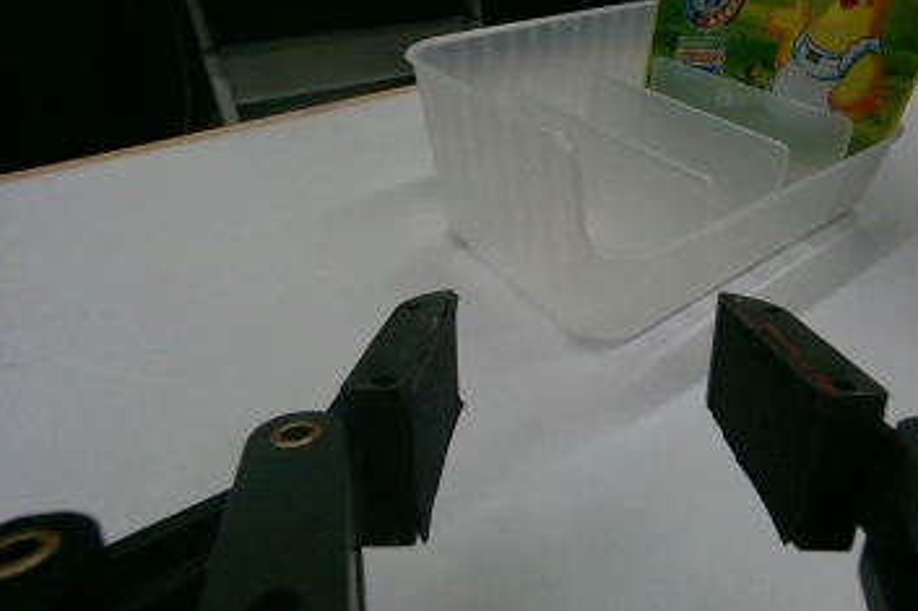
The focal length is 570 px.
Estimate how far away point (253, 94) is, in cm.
153.8
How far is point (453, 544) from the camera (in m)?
0.17
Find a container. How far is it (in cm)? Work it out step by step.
Position in the image: (625, 191)
Endpoints: (408, 57), (772, 254)
Apparent span = √((772 - 408)² + (254 - 57)²) = 414 px
Actual span ≈ 19.0 cm
Distance from the camera = focal length · actual span / apparent span = 570 · 19.0 / 414 = 26.2 cm
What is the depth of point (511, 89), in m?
0.29
